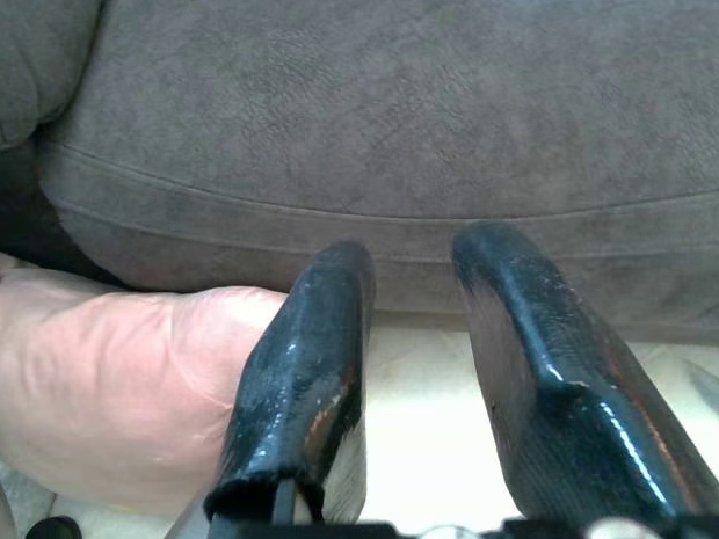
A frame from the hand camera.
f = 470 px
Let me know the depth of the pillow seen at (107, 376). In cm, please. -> About 36.1 centimetres.
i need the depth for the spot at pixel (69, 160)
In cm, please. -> About 29.9 centimetres.
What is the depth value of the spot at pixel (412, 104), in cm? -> About 29.0 centimetres.
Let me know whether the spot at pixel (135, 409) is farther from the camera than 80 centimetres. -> No.
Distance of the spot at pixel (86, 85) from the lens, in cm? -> About 29.8 centimetres.
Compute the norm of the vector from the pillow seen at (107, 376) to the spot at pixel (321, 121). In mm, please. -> About 257 millimetres.
